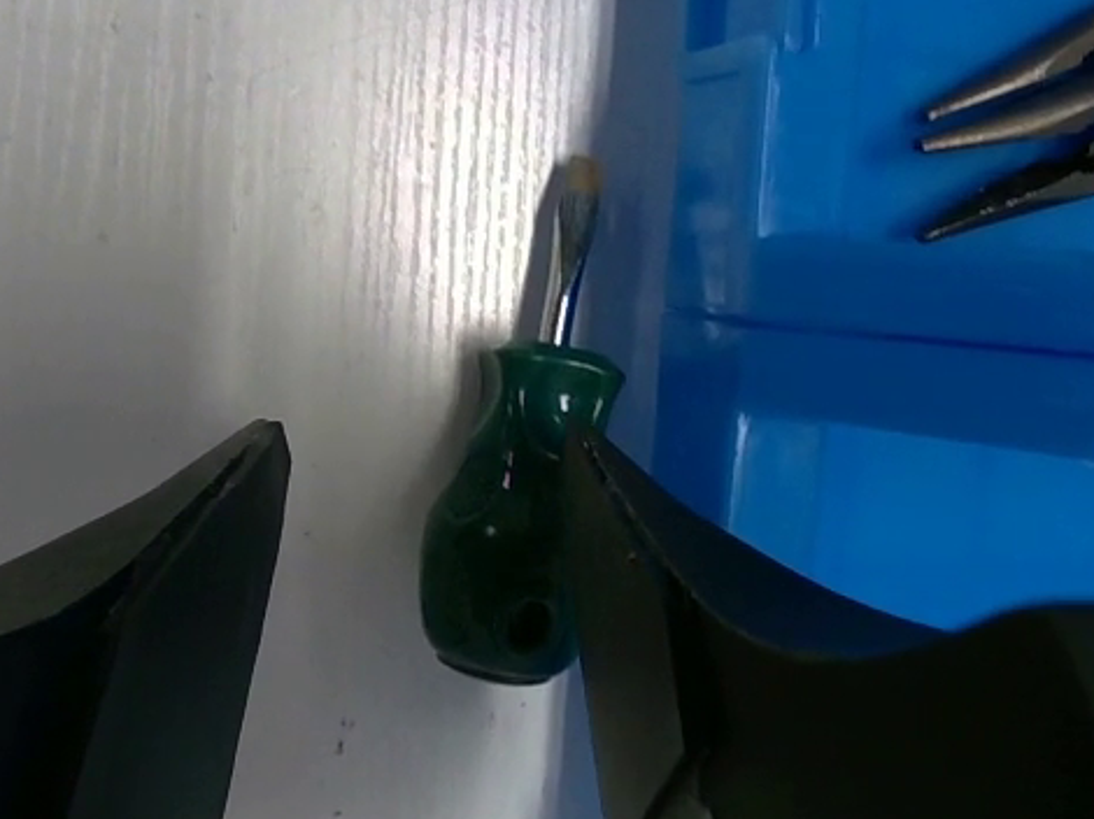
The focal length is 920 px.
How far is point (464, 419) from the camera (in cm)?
18.0
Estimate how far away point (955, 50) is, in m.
0.188
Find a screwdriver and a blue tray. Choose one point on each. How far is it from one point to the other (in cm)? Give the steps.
Screwdriver: at (496, 608), depth ≈ 15.2 cm
Blue tray: at (953, 429), depth ≈ 10.8 cm
Gap across the image ≈ 6.3 cm
Depth gap = 15.2 - 10.8 = 4.4 cm
Distance = √(gap across the image² + depth gap²) = √(6.3² + 4.4²) = 7.7 cm
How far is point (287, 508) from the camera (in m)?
0.176
